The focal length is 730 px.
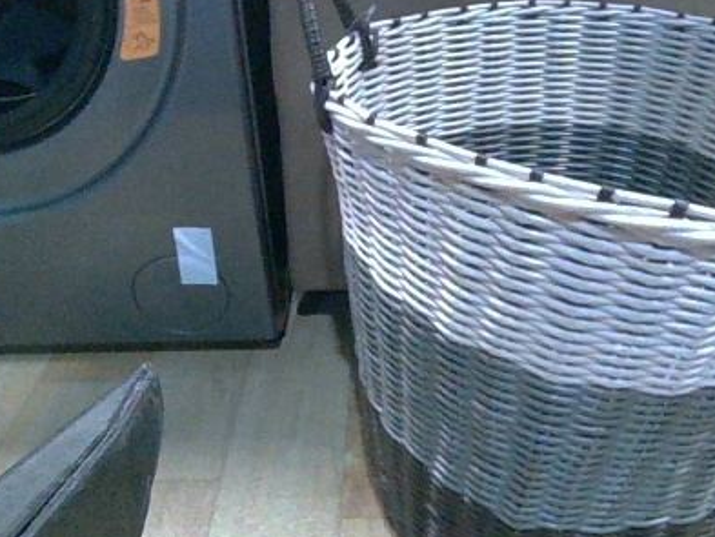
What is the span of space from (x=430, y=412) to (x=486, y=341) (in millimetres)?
97

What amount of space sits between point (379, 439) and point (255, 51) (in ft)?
1.206

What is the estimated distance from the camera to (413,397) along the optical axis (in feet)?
1.646

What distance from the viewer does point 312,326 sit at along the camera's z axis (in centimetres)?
94.5

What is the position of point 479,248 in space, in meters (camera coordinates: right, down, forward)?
(0.065, -0.011, 0.384)

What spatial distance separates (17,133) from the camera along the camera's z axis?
2.398ft

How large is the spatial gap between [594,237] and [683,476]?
0.197m

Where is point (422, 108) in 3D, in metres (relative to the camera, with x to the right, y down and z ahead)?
(0.060, -0.147, 0.655)

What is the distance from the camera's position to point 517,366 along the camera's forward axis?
420mm

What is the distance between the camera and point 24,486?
0.078 m

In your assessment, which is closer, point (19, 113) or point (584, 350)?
point (584, 350)

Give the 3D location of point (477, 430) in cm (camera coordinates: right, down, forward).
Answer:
(7.8, 10.5, 47.5)

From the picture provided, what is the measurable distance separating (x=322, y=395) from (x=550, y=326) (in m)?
0.494

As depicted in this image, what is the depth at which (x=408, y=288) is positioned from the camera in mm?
446

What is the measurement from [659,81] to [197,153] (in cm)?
44.3

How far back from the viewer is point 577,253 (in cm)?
35.4

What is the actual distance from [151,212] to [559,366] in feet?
1.595

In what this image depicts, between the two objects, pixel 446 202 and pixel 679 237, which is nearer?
pixel 679 237

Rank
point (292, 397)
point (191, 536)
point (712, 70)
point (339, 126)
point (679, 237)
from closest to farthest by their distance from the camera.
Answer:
point (679, 237)
point (339, 126)
point (712, 70)
point (191, 536)
point (292, 397)

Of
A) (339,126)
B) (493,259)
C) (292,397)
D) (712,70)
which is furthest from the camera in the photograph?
(292,397)

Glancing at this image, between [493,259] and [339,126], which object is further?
[339,126]

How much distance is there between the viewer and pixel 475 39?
63.8 centimetres

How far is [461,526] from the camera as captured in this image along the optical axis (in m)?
0.542
